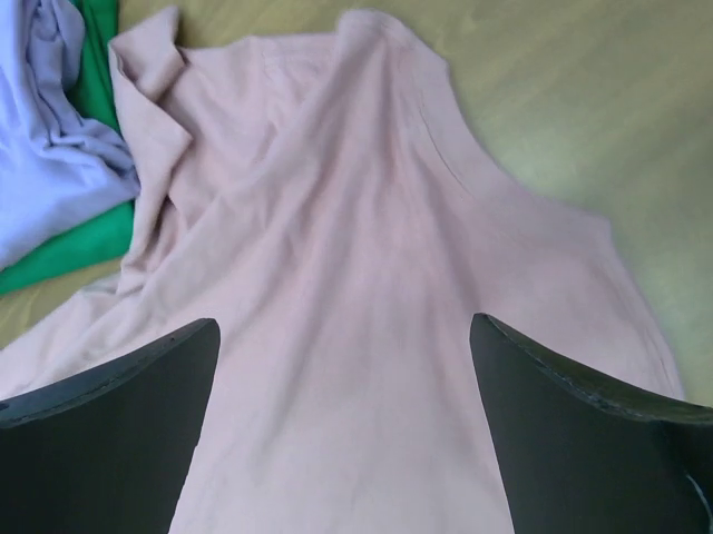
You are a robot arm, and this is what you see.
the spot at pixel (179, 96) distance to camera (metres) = 0.321
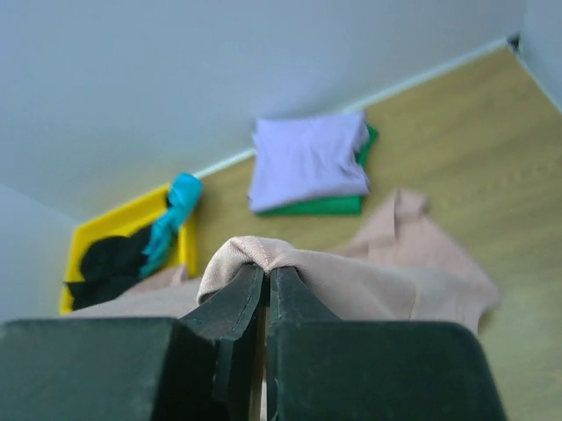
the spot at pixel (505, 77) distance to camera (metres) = 0.656
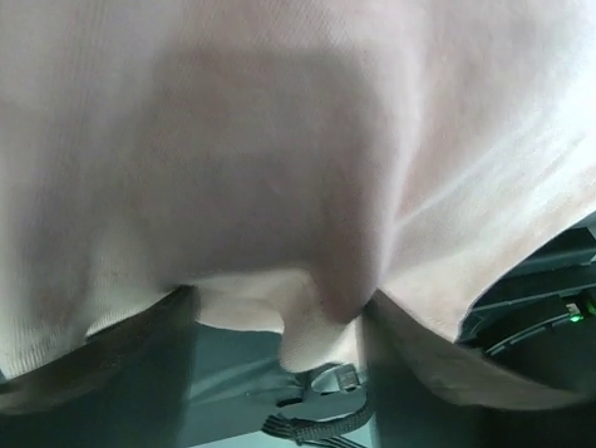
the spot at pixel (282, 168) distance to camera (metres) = 0.107
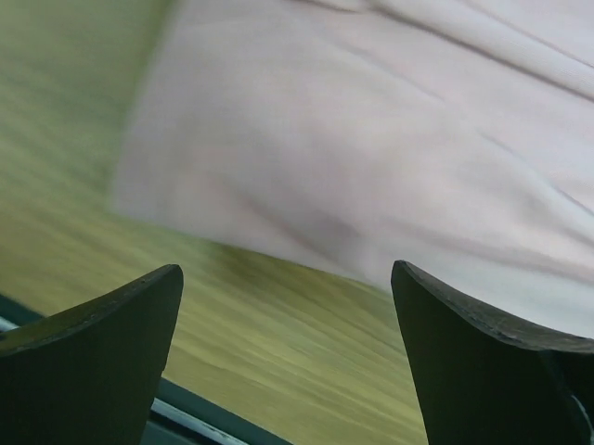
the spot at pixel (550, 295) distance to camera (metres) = 0.206
